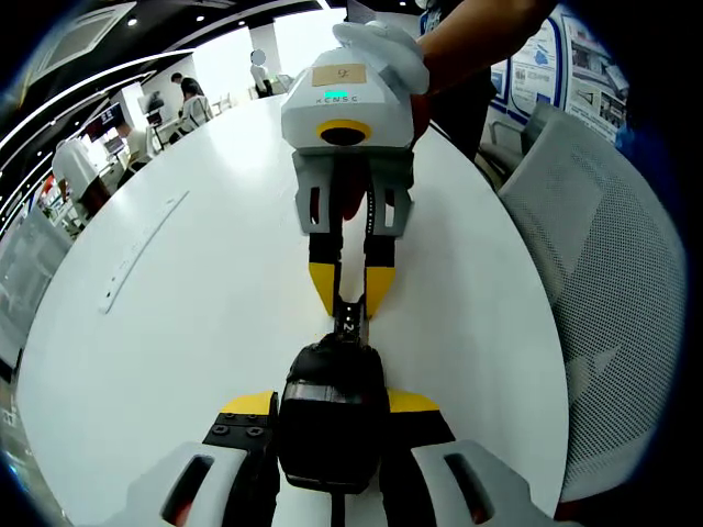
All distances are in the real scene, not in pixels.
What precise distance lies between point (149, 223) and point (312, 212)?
41.9 cm

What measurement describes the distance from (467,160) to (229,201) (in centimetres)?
45.7

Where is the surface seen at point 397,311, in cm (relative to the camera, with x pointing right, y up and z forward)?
(5.2, -3.0, 19.8)

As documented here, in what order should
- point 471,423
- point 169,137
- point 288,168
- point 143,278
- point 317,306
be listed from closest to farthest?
point 471,423, point 317,306, point 143,278, point 288,168, point 169,137

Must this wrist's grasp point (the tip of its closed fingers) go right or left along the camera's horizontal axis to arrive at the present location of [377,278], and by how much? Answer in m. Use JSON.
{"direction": "right", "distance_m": 0.026}

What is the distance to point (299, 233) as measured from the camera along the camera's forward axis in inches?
10.69

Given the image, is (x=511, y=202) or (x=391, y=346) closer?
(x=391, y=346)

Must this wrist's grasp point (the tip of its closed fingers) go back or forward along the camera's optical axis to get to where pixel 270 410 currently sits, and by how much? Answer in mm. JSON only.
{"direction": "back", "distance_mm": 33}

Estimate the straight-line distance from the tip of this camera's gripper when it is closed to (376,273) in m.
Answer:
0.09

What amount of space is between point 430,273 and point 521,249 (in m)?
0.14

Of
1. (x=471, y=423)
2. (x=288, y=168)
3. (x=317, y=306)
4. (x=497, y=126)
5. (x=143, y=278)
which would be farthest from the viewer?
(x=497, y=126)

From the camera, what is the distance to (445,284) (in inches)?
8.24

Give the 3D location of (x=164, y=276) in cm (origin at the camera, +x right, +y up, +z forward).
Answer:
(-23.8, 0.2, 25.6)

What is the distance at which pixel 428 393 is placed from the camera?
152 millimetres

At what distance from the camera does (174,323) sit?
8.25 inches

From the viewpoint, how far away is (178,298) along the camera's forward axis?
0.23m

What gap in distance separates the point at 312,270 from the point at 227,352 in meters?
0.11

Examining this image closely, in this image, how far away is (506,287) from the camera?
7.82 inches

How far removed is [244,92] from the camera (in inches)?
128.51

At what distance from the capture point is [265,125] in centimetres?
65.1

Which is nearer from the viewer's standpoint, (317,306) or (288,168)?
(317,306)

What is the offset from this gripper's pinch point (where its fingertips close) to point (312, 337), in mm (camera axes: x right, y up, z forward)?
(-25, 8, 75)

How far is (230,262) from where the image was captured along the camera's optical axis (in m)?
0.25

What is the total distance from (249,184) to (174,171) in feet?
1.36

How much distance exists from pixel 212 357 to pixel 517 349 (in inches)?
11.09

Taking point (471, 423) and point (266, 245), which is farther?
point (266, 245)

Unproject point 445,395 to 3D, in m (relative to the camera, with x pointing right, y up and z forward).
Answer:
(0.083, -0.091, 0.149)
